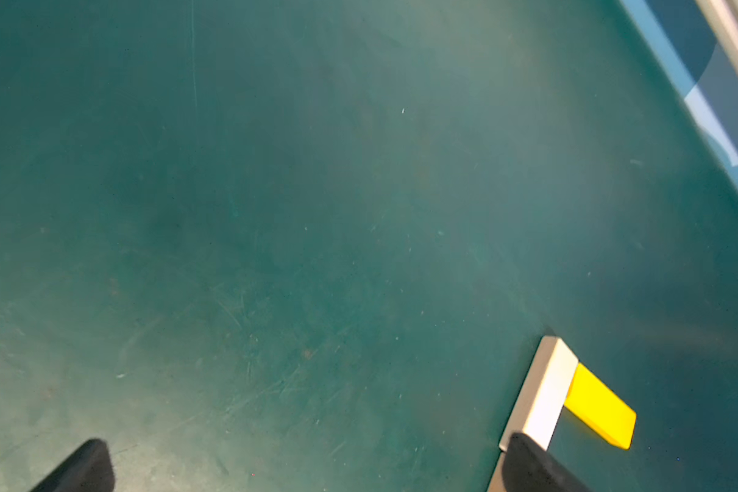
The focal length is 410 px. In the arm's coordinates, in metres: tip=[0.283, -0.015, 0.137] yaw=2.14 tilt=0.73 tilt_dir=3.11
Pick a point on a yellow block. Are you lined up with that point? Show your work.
Yellow block: pixel (591, 401)
Where the gripper would land, going straight down: (197, 327)
Error right in the image ≈ 0.300 m
Error up in the image ≈ -0.076 m
Image right, in the arm's axes = (cos(yaw), sin(yaw)) = (cos(2.14), sin(2.14)) = (-0.539, 0.842)
Image up, in the arm's axes = (-sin(yaw), cos(yaw)) = (-0.842, -0.539)
Move = error right * image right + error up * image up = 0.300 * (-0.539, 0.842) + (-0.076) * (-0.842, -0.539) = (-0.098, 0.294) m
Target = tip + move = (0.283, -0.015) + (-0.098, 0.294) = (0.185, 0.279) m
Length of the move = sqrt((-0.098)^2 + 0.294^2) = 0.310 m
Lined up (within 0.02 m)? 0.310 >= 0.02, so no
